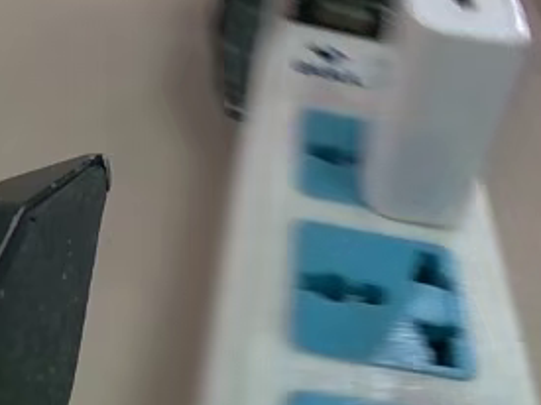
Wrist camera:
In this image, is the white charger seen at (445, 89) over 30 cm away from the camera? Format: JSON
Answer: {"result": false}
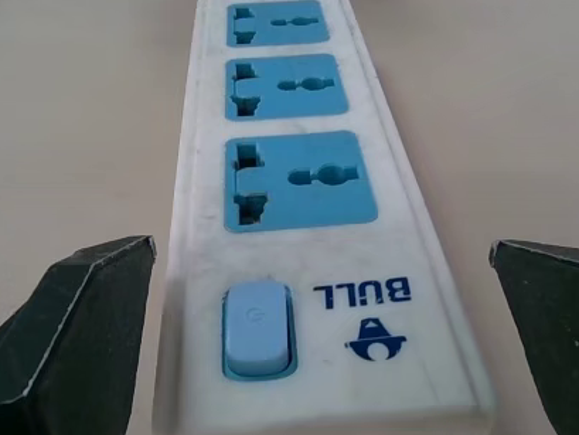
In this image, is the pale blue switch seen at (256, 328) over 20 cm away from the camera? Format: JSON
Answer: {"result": false}
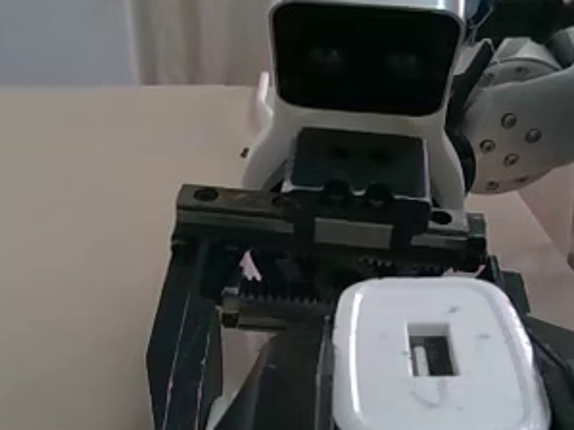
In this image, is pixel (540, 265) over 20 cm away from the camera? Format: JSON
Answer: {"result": true}
